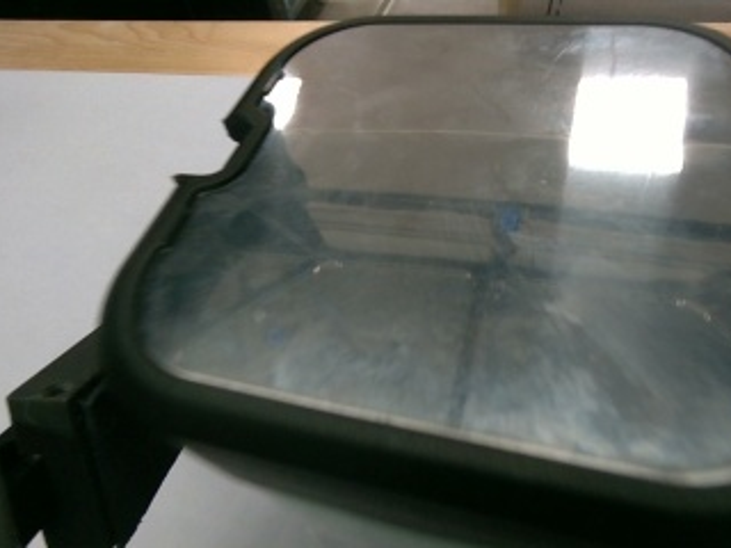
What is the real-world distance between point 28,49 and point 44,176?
0.20m

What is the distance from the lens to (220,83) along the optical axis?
0.847 feet

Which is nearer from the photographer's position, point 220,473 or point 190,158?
point 220,473

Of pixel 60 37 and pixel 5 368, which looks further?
pixel 60 37

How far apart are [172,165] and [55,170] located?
57 millimetres

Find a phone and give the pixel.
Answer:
[489, 284]

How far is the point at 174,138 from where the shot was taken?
0.767ft

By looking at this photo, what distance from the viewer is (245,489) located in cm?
12.9

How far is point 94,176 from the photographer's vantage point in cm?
22.4

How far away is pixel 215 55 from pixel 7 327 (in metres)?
0.21

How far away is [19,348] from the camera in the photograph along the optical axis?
6.76 inches

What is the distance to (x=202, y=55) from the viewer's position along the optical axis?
1.052 ft

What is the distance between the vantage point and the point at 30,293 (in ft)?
0.61

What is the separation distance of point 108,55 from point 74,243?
20.2 centimetres

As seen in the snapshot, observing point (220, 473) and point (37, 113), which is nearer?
point (220, 473)

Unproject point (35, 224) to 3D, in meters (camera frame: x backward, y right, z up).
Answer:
(-0.211, -0.134, 0.020)

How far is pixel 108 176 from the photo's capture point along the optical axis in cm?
22.3

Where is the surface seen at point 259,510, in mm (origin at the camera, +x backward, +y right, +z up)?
(-125, -26, -59)
